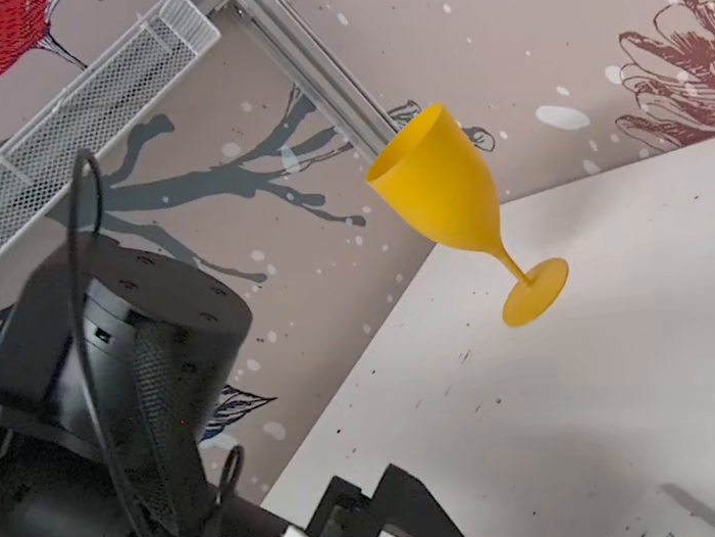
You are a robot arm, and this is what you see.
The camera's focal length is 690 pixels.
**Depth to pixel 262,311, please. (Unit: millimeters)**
around 871mm

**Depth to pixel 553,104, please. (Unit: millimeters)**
around 703mm

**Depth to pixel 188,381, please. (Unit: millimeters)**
around 275mm

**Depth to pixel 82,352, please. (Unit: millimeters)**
around 272mm

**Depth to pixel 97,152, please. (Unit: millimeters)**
around 773mm

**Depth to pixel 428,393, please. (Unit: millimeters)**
around 635mm

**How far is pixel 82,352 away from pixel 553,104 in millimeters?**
around 553mm

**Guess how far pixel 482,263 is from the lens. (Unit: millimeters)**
around 739mm

